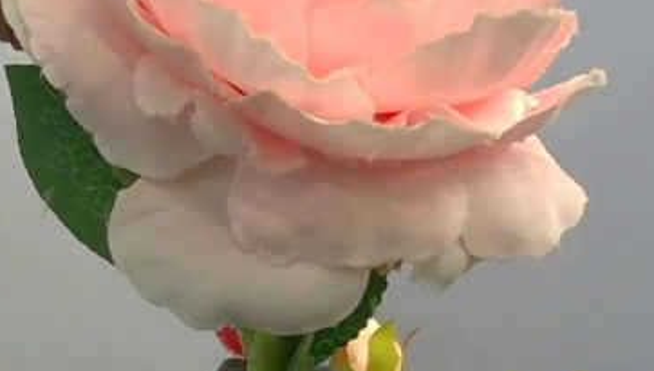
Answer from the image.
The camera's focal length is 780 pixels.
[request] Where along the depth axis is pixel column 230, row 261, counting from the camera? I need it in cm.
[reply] Depth: 8.9 cm.
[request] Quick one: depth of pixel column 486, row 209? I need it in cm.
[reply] I'd estimate 9.1 cm.
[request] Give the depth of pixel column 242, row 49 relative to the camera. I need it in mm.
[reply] About 79 mm.
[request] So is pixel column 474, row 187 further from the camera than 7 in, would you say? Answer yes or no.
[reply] no
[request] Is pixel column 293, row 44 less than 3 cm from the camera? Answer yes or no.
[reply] no
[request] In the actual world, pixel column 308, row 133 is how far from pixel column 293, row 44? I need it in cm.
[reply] Close to 0.9 cm.
